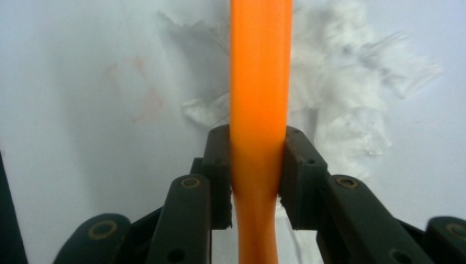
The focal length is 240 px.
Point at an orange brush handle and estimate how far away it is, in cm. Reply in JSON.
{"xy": [261, 17], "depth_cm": 8.0}
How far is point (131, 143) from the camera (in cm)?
16.6
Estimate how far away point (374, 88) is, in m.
0.176
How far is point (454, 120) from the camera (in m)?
0.174
